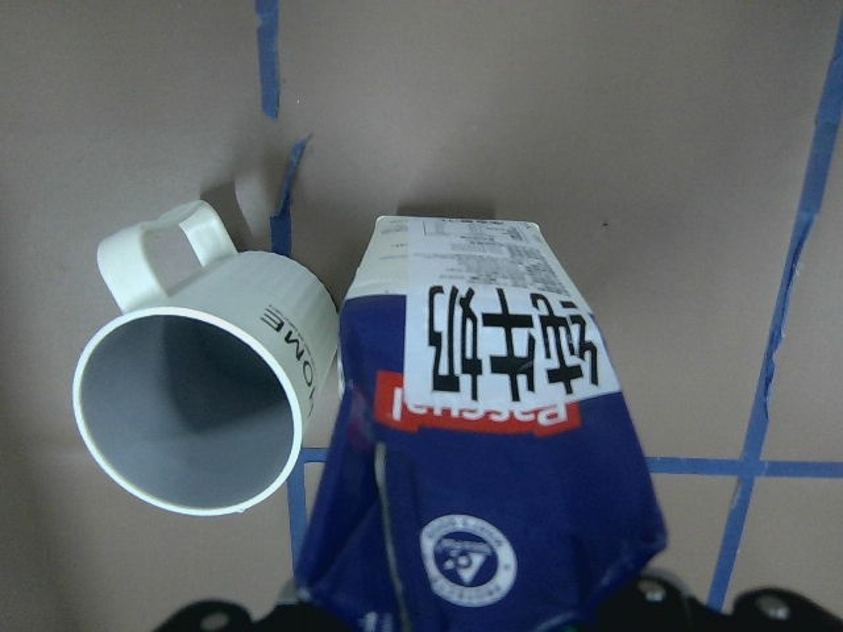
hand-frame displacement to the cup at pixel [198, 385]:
117 mm to the left, 12 mm up and 126 mm forward
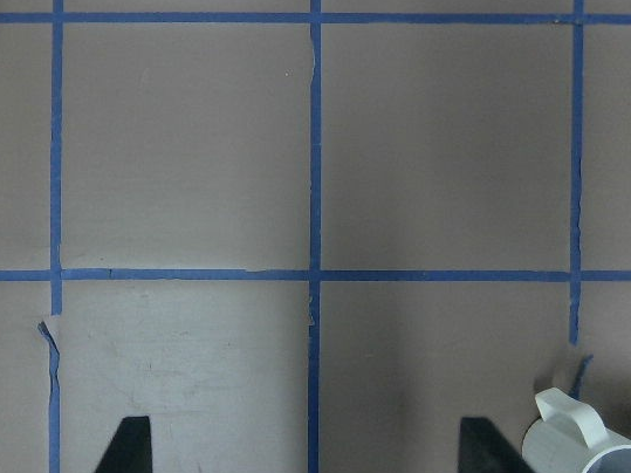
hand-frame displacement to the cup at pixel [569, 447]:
233 mm to the right, 140 mm down and 260 mm forward
